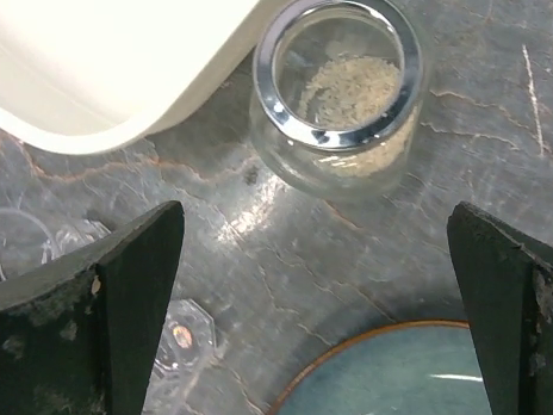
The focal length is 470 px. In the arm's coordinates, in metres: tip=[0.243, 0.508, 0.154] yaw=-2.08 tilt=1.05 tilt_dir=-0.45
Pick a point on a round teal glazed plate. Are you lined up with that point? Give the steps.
Round teal glazed plate: at (401, 383)
Spot straight below the gripper: (341, 224)
Error right in the picture ~ 0.032 m
Error up in the picture ~ -0.088 m
Picture right, in the arm's axes = (cos(yaw), sin(yaw)) = (cos(-2.08), sin(-2.08)) = (-0.487, -0.873)
Picture up, in the arm's axes = (-sin(yaw), cos(yaw)) = (0.873, -0.487)
Move = error right * picture right + error up * picture up = 0.032 * (-0.487, -0.873) + (-0.088) * (0.873, -0.487) = (-0.092, 0.015) m
New position = tip + move = (0.243, 0.508) + (-0.092, 0.015) = (0.151, 0.523) m
Distance to move = sqrt((-0.092)**2 + 0.015**2) = 0.093 m
Lined up (within 0.02 m)? 0.093 >= 0.02, so no
